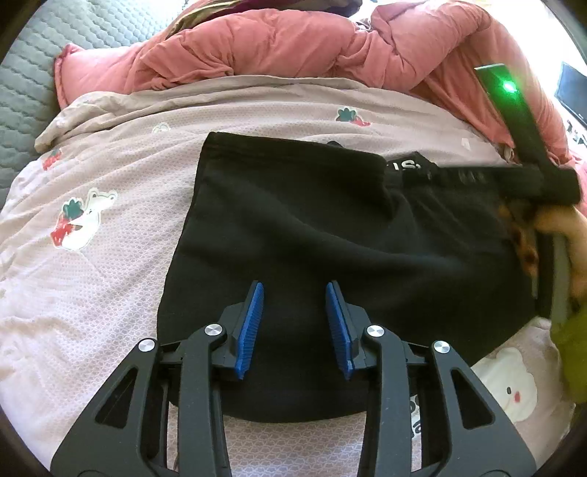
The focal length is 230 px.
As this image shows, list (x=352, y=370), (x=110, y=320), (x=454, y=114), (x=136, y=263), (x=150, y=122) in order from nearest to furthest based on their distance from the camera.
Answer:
1. (x=352, y=370)
2. (x=110, y=320)
3. (x=136, y=263)
4. (x=150, y=122)
5. (x=454, y=114)

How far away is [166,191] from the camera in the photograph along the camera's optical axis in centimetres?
19.9

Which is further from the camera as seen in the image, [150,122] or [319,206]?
[150,122]

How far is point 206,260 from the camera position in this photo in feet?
0.442

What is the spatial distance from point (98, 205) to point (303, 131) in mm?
268

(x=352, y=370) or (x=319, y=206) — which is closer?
(x=352, y=370)

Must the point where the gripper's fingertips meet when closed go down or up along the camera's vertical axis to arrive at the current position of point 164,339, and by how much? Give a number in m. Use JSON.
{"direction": "down", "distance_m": 0.023}

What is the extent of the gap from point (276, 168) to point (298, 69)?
0.319m

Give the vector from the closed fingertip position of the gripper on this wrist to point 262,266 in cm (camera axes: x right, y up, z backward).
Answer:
(-1.8, 1.5, -0.6)

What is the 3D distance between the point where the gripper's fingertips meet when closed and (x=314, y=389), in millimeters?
58

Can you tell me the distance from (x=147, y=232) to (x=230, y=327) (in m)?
0.141

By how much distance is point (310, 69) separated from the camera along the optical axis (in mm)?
364

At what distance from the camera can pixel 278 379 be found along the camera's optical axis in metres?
0.099

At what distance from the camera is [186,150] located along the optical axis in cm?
23.2

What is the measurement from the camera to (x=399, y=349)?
6.3cm

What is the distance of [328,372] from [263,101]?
15.51 inches

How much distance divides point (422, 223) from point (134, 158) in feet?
1.088

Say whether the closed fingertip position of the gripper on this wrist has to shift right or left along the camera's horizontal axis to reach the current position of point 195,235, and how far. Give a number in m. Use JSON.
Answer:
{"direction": "left", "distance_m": 0.066}

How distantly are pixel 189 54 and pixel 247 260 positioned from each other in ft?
1.338

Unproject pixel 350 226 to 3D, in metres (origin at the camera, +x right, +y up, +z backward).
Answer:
(0.042, 0.005, -0.161)

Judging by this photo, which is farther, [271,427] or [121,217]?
[121,217]

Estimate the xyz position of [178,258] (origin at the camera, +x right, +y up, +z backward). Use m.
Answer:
(-0.074, -0.016, -0.134)

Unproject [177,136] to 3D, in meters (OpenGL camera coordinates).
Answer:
(-0.160, 0.135, -0.264)

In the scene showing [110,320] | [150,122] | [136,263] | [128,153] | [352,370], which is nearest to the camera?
[352,370]

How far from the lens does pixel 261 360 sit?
104 mm

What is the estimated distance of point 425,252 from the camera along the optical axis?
0.494 feet

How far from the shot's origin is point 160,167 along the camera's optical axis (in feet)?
0.715
